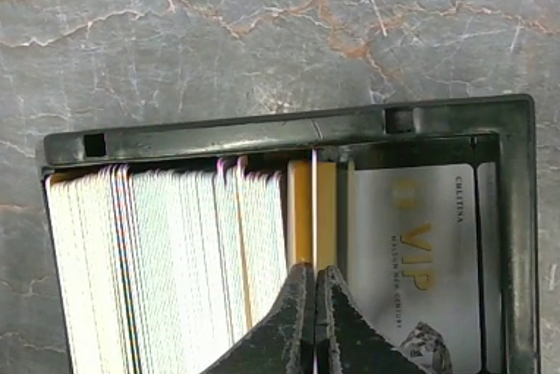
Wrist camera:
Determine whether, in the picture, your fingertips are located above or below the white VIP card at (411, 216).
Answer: below
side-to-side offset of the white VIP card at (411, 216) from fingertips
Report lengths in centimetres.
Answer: 3.0 centimeters right
